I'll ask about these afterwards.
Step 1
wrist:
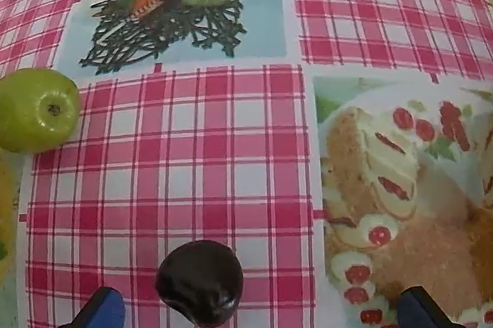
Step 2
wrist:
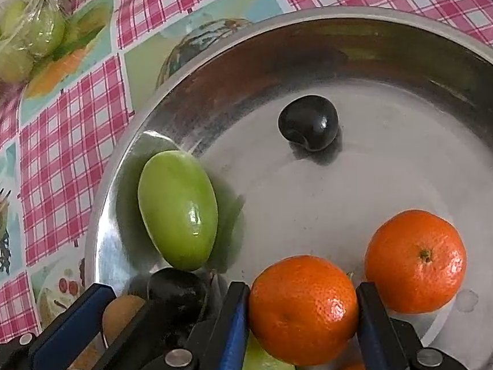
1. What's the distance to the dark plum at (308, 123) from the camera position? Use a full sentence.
The depth at the dark plum at (308, 123) is 15.3 cm.
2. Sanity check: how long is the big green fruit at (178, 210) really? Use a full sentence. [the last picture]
Based on the photo, the length of the big green fruit at (178, 210) is estimated at 5.6 cm.
